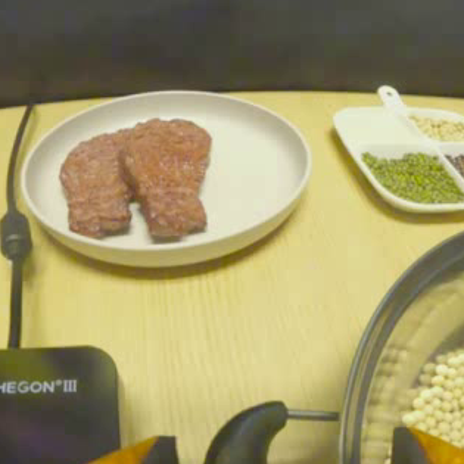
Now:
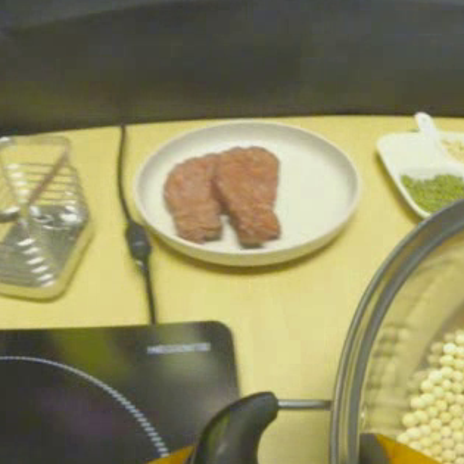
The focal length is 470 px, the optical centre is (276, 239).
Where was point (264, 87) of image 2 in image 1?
[198, 58]
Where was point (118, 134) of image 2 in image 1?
[24, 111]
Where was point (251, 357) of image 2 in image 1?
[155, 386]
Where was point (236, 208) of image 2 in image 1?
[147, 192]
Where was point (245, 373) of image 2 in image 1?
[142, 408]
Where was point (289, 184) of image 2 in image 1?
[220, 164]
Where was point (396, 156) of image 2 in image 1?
[356, 133]
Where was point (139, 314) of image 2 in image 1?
[3, 333]
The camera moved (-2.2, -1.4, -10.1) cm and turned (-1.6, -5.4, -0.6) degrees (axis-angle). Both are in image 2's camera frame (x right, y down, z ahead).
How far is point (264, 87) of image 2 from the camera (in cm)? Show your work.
Match in image 1: (198, 58)
Lens distortion: too large to triangulate
Estimated depth ≈ 54.9 cm
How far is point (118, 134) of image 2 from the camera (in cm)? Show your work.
Match in image 1: (24, 111)
Lens distortion: too large to triangulate
Estimated depth ≈ 54.8 cm
